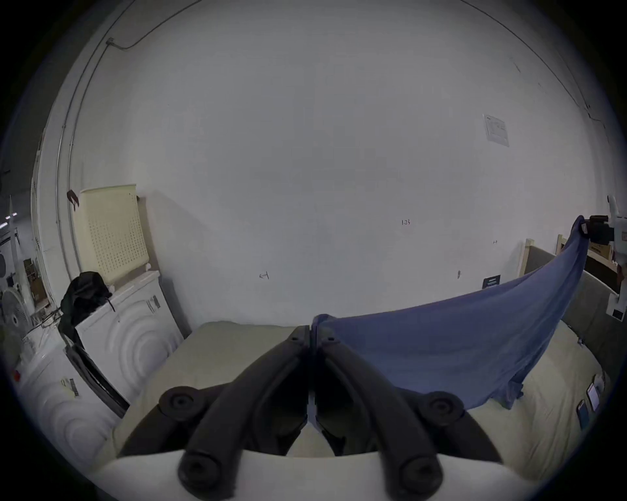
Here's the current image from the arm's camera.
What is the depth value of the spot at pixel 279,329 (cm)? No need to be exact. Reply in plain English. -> It's about 84 centimeters away.
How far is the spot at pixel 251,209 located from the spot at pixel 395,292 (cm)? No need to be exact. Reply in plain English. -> That's roughly 75 centimeters.
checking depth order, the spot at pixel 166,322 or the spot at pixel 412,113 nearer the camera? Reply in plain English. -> The spot at pixel 412,113 is in front.
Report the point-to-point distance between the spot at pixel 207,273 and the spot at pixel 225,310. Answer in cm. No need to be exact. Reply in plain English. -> approx 23 centimeters
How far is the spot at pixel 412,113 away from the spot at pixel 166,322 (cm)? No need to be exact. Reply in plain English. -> approx 157 centimeters
